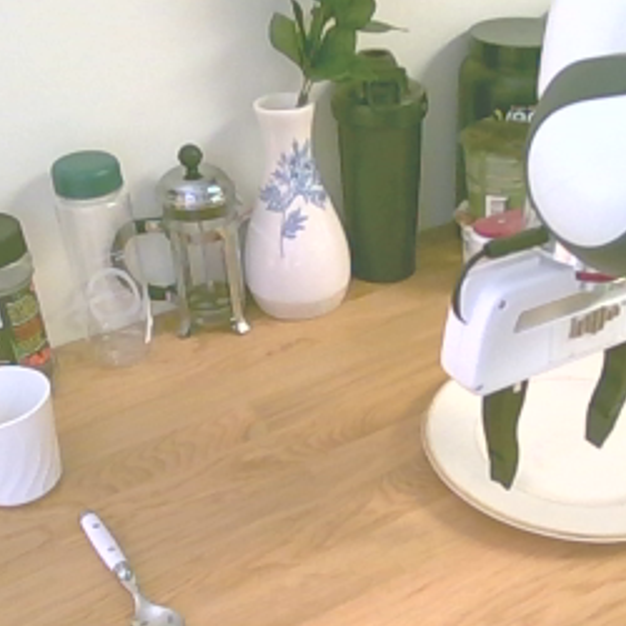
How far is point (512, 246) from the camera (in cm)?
57.2
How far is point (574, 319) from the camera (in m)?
0.615
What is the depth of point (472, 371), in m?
0.589
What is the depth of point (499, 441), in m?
0.665
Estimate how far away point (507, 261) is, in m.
0.577
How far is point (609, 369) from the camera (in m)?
0.690
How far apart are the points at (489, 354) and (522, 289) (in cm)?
4.3
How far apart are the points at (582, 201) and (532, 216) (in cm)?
15.3
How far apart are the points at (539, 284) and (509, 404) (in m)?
0.090
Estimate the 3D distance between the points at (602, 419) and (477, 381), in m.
0.157
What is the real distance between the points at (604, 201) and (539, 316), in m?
0.178
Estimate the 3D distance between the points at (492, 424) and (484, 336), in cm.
10.1
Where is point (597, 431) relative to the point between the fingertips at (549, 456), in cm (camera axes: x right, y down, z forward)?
3.7, -1.8, 1.0
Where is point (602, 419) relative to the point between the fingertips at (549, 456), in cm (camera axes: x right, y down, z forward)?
3.8, -2.7, 0.1
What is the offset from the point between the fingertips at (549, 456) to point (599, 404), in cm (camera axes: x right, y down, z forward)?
3.6, -3.8, -0.1
